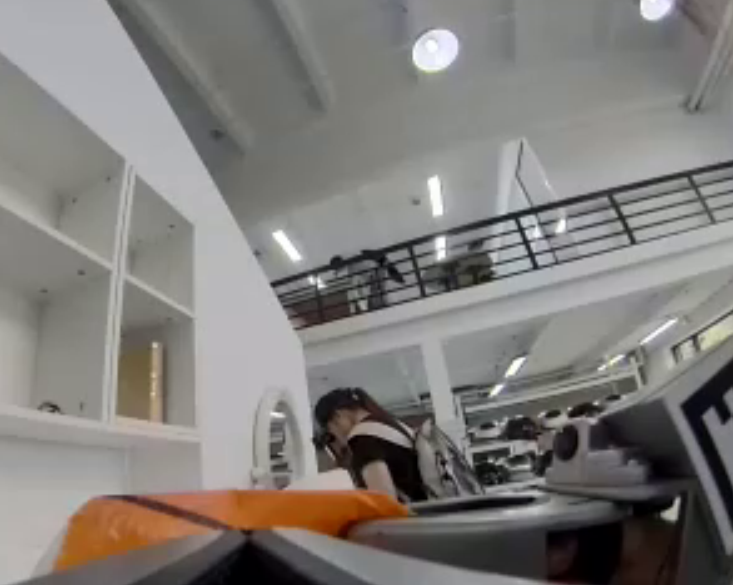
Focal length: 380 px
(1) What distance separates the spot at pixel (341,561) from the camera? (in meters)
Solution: 0.075
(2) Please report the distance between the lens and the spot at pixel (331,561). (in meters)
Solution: 0.075
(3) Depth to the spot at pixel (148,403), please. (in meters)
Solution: 0.733
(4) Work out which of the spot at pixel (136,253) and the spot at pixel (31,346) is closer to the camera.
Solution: spot at pixel (31,346)
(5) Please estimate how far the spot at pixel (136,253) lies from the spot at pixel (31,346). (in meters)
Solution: 0.453
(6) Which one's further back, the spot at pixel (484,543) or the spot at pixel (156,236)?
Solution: spot at pixel (156,236)
